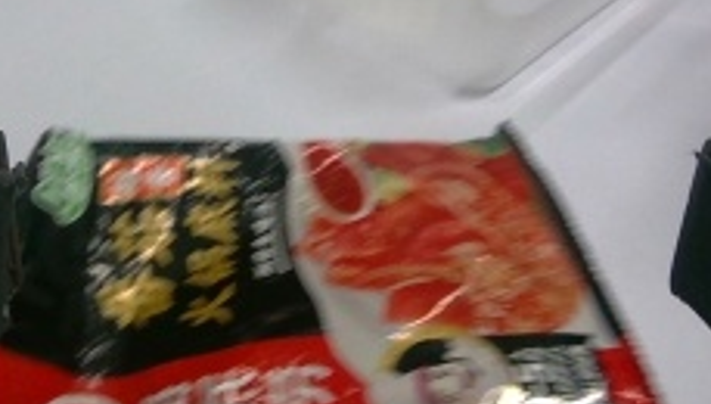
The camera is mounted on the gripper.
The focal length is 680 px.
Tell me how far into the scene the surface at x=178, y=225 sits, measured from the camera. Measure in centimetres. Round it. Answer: 25 centimetres
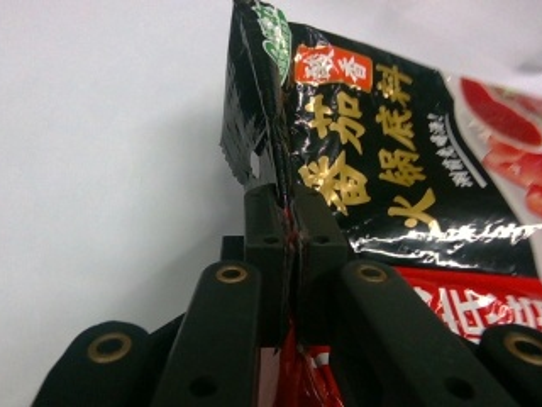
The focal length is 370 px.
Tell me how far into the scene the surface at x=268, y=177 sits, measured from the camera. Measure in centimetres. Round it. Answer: 11 centimetres
